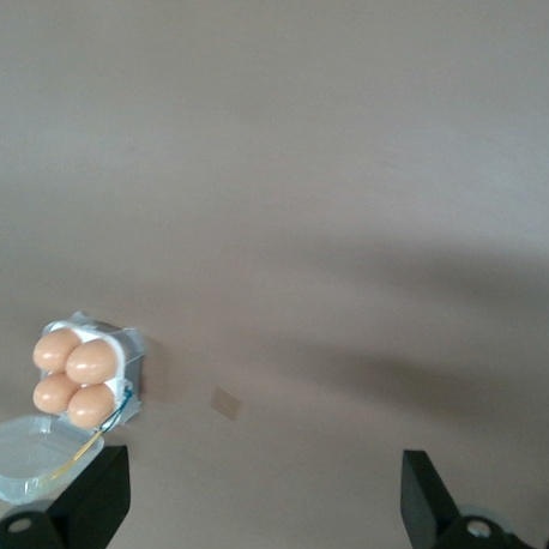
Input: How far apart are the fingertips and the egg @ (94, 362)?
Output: Looks like 12.7 inches.
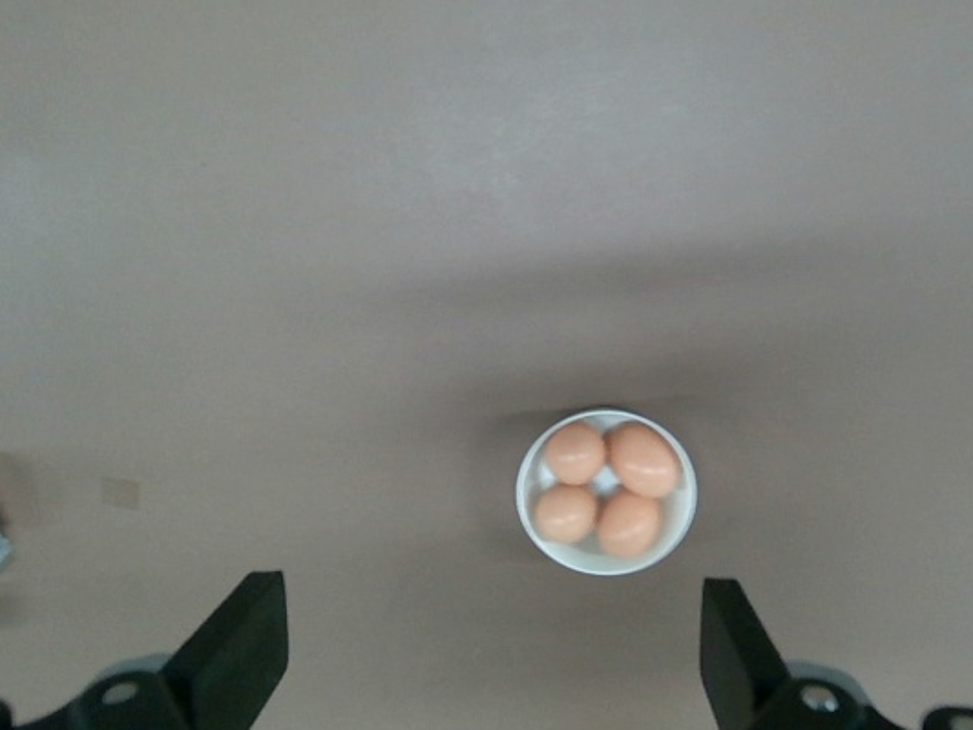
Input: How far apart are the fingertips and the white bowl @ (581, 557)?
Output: Looks like 13.6 inches.
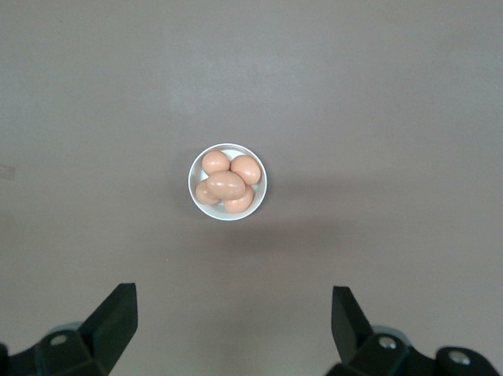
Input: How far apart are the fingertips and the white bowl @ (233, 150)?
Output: Looks like 15.0 inches.
